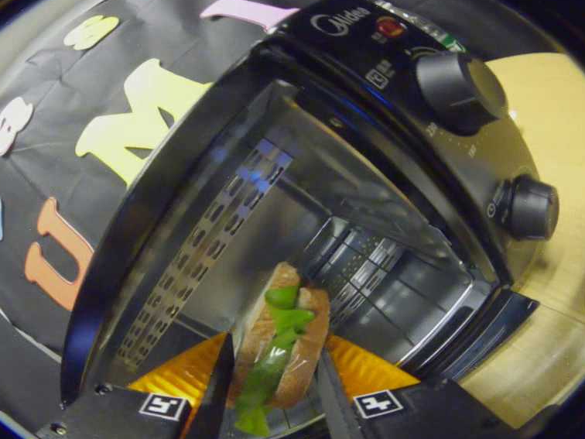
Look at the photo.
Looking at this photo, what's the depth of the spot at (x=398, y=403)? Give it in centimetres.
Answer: Depth: 5.4 centimetres.
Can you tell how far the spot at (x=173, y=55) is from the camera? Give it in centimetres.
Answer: About 46.3 centimetres from the camera.
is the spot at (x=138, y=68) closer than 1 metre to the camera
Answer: Yep
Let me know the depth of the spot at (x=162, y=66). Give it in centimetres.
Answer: It's about 46.4 centimetres away.
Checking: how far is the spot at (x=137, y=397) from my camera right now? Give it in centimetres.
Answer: The depth is 4.7 centimetres.
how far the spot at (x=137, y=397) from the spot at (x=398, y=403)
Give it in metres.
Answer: Roughly 0.085 metres in a straight line.
